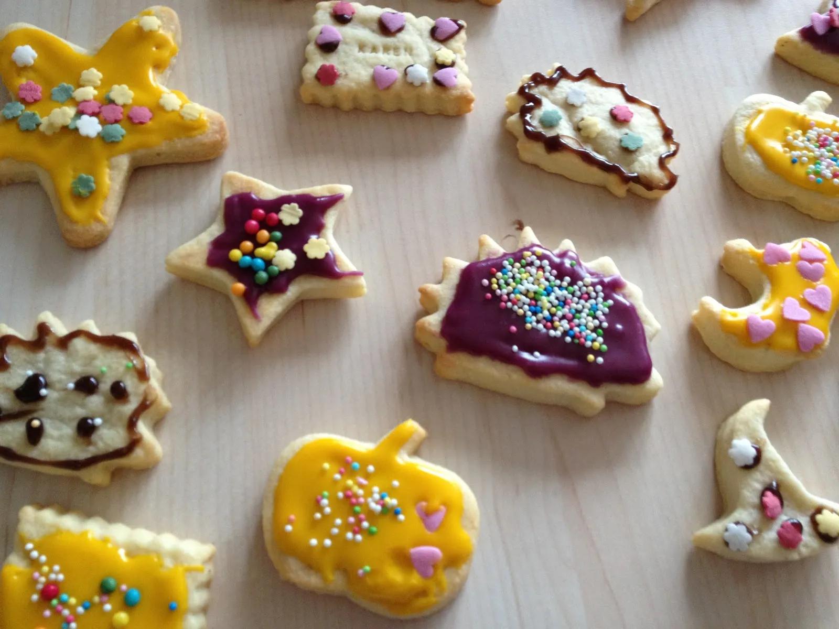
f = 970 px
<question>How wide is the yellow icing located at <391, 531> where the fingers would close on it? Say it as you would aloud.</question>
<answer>five centimetres</answer>
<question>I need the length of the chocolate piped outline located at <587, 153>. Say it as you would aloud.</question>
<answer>five centimetres</answer>
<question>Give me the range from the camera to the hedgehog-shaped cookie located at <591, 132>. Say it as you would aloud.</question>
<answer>twenty-eight centimetres</answer>
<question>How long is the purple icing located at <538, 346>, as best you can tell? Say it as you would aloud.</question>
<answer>five centimetres</answer>
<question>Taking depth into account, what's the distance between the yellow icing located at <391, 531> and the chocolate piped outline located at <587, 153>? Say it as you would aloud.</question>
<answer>twelve centimetres</answer>
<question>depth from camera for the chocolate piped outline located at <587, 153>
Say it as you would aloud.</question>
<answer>twenty-eight centimetres</answer>
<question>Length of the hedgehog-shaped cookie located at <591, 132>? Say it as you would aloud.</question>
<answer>five centimetres</answer>
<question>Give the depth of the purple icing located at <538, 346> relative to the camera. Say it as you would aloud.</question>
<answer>twenty-five centimetres</answer>
